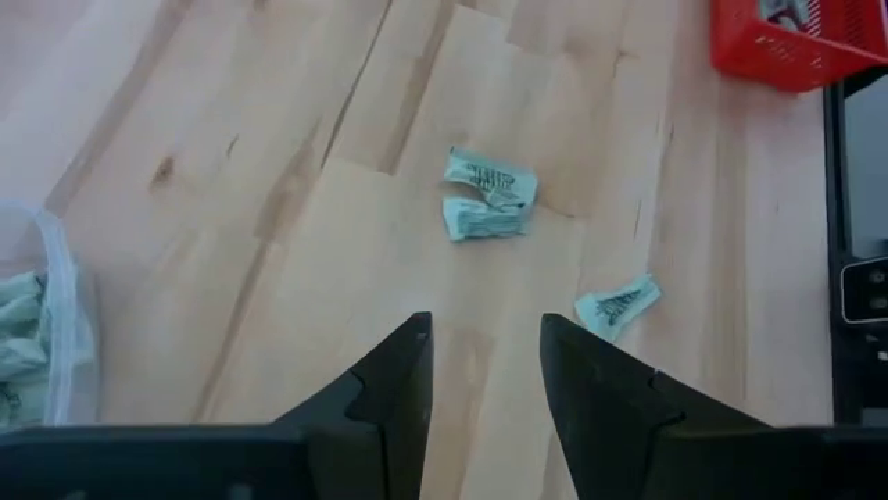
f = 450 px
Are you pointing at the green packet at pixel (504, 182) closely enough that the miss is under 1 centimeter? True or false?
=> false
